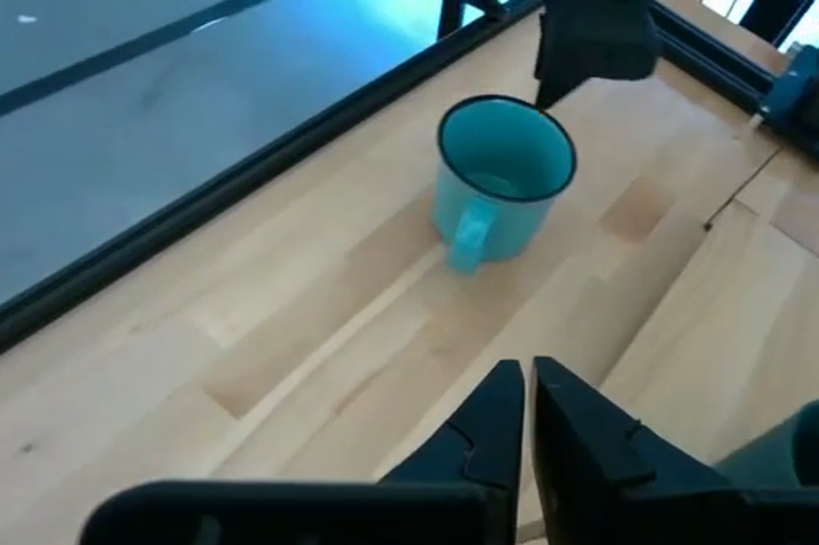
What width must the gripper clear to close on the teal mug at (504, 143) (millimeters)? Return JSON. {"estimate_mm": 103}
So how far away from us is the teal mug at (504, 143) in this picture (millimeters)? Return JSON. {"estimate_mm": 469}
How far does the teal mug at (504, 143) sit from the handle at (480, 211) (millimeters)? Return JSON. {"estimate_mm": 112}
